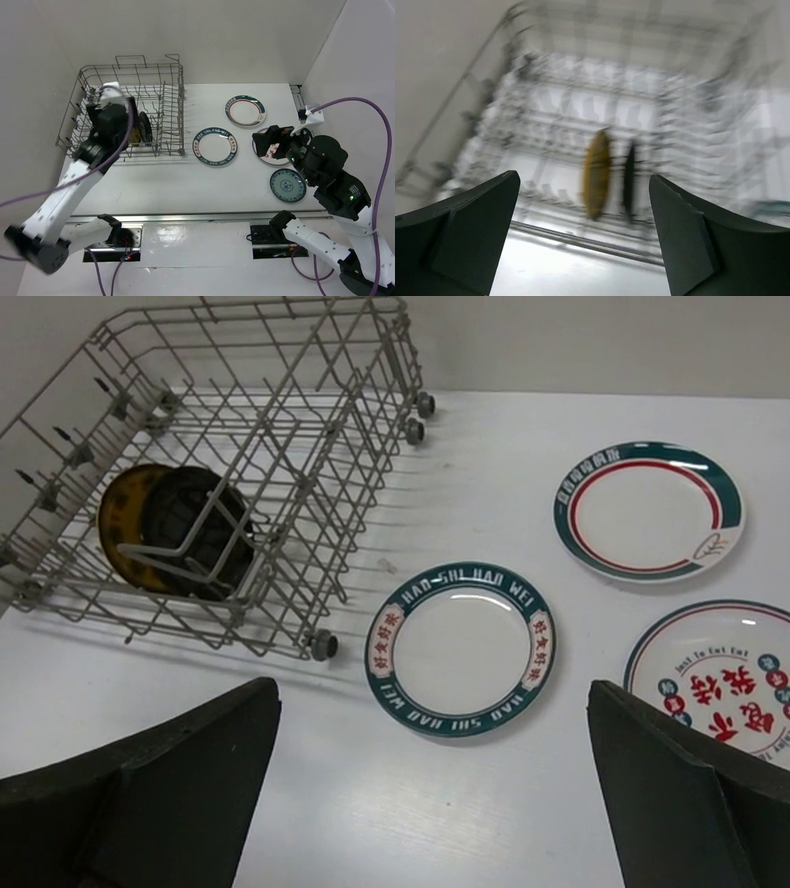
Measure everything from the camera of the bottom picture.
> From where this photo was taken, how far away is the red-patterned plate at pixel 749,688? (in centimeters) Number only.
48.7
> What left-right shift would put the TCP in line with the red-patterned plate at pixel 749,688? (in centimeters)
27.6 right
